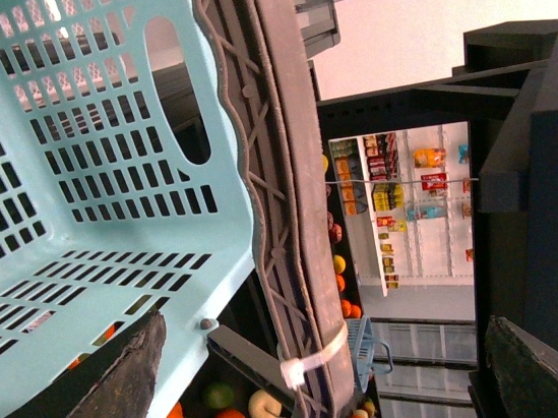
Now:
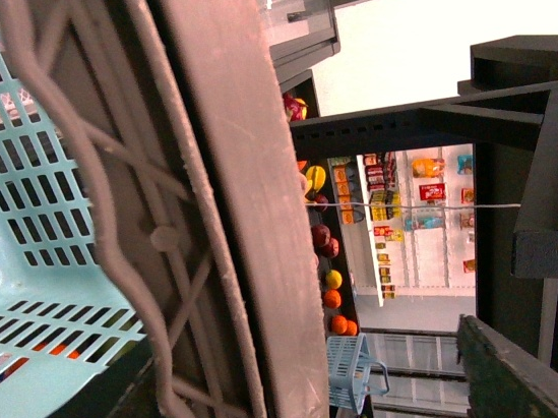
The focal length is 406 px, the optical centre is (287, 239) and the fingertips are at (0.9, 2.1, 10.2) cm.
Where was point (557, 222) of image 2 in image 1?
[514, 164]
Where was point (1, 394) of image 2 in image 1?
[66, 313]
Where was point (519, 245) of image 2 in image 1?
[485, 184]
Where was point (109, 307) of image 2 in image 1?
[146, 252]
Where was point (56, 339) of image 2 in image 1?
[106, 274]
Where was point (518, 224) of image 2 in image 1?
[486, 167]
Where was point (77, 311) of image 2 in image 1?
[120, 256]
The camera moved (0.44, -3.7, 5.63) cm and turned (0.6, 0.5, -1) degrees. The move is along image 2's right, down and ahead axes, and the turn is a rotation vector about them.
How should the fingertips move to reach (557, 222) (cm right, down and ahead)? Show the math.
Match in image 1: (514, 164)
Lens distortion: small
With the camera's turn undone = (514, 164) rotated by (-0.6, -0.5, 1) degrees = (510, 173)
Disparity in y = 173 − 222 = -49 px
Pixels from centre = 173 − 239 = -66 px
Depth = (focal length × move down − pixels from centre × move ahead) / disparity = (406 × (-3.7) − (-66) × 5.63) / (-49) = (-1502.2 − (-371.58)) / (-49) = -1130.62 / (-49) = 23.1 cm
Right of the camera = (x − centre x) × depth / focal length = (557 − 287) × 23.1 / 406 = 15.4 cm
Down from the camera = (y − centre y) × depth / focal length = (222 − 239) × 23.1 / 406 = -1.0 cm
From the fingertips = (right, down, depth) − fingertips = (15.4, -1.0, 23.1) − (0.9, 2.1, 10.2) = (14.5, -3.1, 12.9) cm
Between the fingers? no
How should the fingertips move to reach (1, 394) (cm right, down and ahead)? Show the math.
Match in image 1: (66, 313)
Lens distortion: small
With the camera's turn undone = (66, 313) rotated by (-0.6, -0.5, 1) degrees = (60, 314)
Disparity in y = 314 − 394 = -80 px
Pixels from centre = 314 − 239 = 75 px
Depth = (focal length × move down − pixels from centre × move ahead) / disparity = (406 × (-3.7) − 75 × 5.63) / (-80) = (-1502.2 − 422.25) / (-80) = -1924.45 / (-80) = 24.1 cm
Right of the camera ≈ -17.2 cm
Down from the camera ≈ 9.2 cm
From the fingertips = (right, down, depth) − fingertips = (-17.2, 9.2, 24.1) − (0.9, 2.1, 10.2) = (-18.1, 7.1, 13.9) cm
Between the fingers? no
